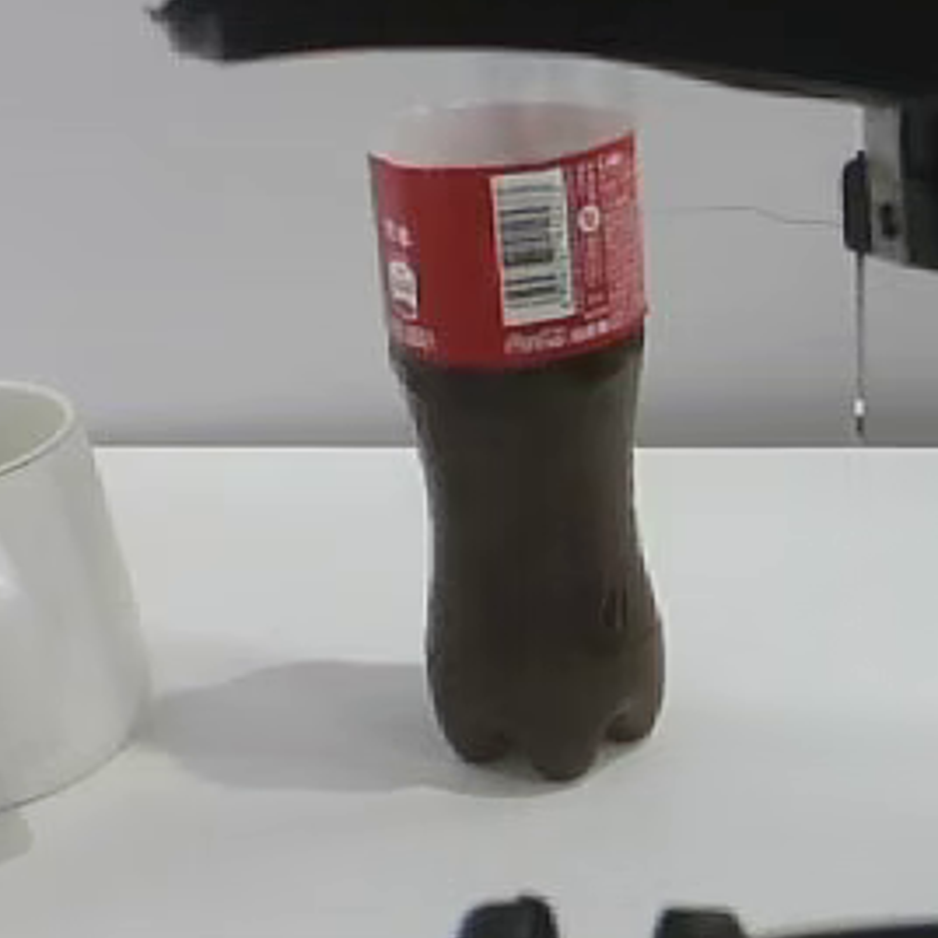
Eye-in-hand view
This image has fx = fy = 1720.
Input: Could you tell me whether the cola bottle @ (502, 204) would fit into a gap 10 centimetres wide? Yes or no?
Output: yes
Input: How long is the cola bottle @ (502, 204) physically? Roughly is fine.
Output: 16 centimetres
Input: How far do you reckon the cola bottle @ (502, 204) is from the handle @ (5, 624)? Roughly is fine.
Output: 16 centimetres
